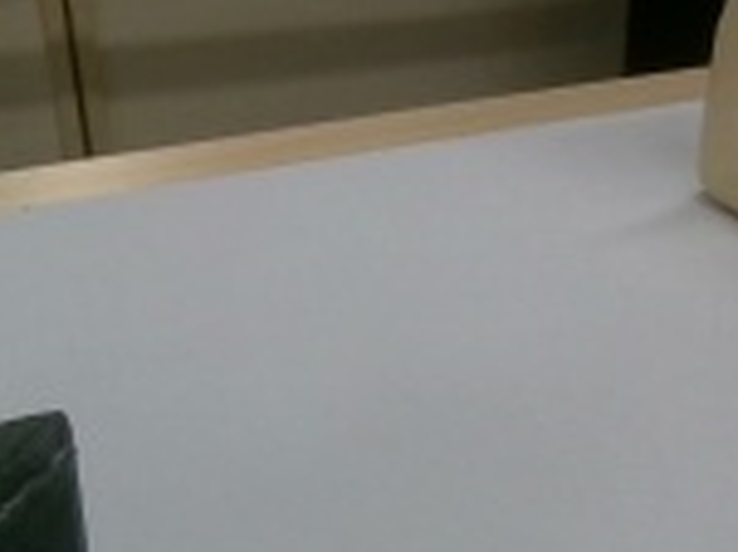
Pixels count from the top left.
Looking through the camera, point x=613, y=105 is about 63.3 centimeters away.
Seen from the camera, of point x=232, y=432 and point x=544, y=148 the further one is point x=544, y=148.
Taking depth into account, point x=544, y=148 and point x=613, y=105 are 14.2 centimeters apart.
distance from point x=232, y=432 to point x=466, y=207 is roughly 18.0 centimeters
